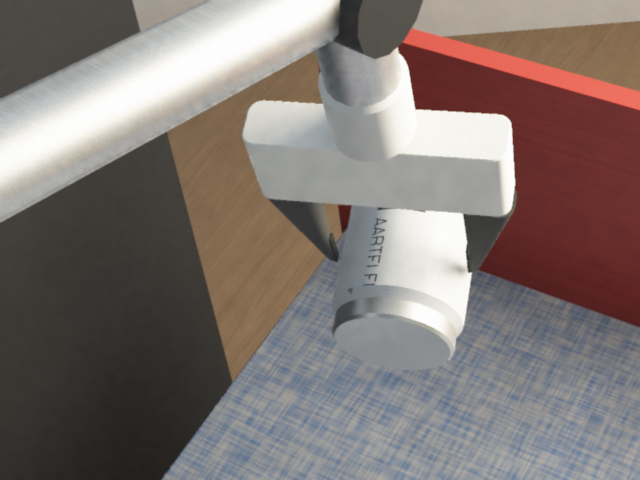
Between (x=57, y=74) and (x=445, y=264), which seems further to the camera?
(x=445, y=264)

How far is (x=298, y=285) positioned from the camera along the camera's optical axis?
96.75 inches

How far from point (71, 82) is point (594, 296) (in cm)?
82.4

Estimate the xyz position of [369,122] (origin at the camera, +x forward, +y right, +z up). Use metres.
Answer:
(0.682, 0.025, 0.060)

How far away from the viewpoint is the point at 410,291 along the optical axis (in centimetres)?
81.5

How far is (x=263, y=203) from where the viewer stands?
2.610 metres

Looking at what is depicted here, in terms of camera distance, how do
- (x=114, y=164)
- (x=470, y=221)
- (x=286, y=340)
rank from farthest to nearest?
(x=114, y=164) → (x=286, y=340) → (x=470, y=221)

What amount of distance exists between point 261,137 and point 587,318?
24.02 inches

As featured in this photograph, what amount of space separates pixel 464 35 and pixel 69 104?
2450mm

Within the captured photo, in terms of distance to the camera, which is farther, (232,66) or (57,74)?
(232,66)

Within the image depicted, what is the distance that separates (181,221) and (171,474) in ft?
1.429

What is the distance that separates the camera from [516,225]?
1235 mm

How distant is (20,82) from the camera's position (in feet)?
4.019

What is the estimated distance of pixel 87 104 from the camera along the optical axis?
20.09 inches

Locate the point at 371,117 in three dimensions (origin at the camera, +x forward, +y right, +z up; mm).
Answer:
(678, 26, 63)

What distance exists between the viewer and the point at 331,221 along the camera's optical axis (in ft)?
8.392

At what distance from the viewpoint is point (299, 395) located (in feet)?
4.050

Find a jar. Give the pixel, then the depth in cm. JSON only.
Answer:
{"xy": [401, 287], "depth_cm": 81.4}
